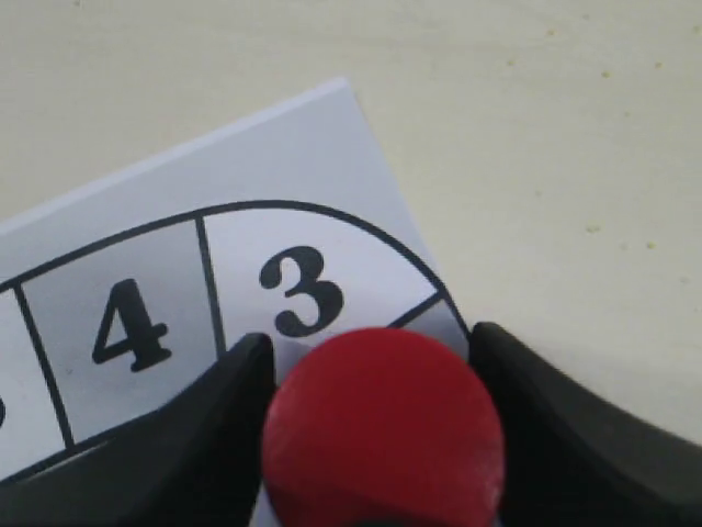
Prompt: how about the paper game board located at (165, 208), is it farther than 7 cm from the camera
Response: yes

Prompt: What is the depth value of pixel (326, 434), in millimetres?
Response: 77

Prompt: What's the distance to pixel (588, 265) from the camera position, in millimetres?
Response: 136

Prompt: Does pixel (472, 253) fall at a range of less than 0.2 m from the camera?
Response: yes

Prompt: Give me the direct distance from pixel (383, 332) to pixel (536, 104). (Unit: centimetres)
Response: 9.7

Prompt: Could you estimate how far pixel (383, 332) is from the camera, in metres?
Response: 0.082

